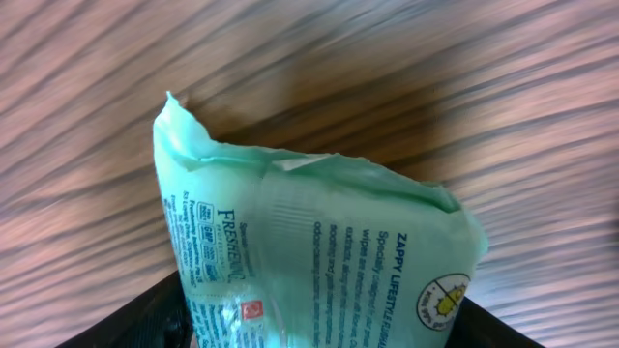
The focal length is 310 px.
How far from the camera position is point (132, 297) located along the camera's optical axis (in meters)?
0.11

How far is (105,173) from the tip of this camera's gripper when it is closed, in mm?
71

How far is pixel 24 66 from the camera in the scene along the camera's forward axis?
0.09 meters

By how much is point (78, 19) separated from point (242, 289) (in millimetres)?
83

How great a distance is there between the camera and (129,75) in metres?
0.09

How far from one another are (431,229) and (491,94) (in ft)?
0.14

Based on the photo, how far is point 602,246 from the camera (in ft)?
0.28

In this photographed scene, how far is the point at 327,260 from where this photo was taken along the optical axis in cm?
6.2

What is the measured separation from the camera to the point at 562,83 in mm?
75

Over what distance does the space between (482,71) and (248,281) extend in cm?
7.4

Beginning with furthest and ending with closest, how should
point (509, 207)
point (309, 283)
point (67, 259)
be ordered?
point (67, 259) > point (509, 207) > point (309, 283)

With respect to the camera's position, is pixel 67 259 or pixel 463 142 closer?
pixel 463 142

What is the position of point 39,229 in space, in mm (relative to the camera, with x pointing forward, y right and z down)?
(106, -91, 19)

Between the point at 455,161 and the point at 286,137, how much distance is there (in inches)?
1.80

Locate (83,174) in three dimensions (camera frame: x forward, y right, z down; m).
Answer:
(0.097, -0.070, 0.001)

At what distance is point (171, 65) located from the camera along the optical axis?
0.276 ft

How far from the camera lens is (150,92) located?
3.43 inches

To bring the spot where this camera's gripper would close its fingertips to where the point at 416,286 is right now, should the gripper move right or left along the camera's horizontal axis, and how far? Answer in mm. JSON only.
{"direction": "right", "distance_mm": 21}

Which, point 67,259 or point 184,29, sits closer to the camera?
point 184,29

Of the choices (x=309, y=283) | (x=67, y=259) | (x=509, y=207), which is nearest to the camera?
(x=309, y=283)

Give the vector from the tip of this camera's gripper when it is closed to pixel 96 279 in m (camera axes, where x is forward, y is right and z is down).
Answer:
(0.015, -0.074, 0.003)

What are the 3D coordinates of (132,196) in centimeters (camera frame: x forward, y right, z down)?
(9.8, -5.4, 0.8)

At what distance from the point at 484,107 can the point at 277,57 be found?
5.4 centimetres

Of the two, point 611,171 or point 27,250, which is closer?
point 611,171

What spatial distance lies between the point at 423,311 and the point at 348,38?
0.210 feet

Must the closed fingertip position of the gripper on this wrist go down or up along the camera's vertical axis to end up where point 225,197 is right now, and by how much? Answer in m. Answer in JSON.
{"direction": "up", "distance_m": 0.030}

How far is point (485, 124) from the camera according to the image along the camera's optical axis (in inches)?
3.15
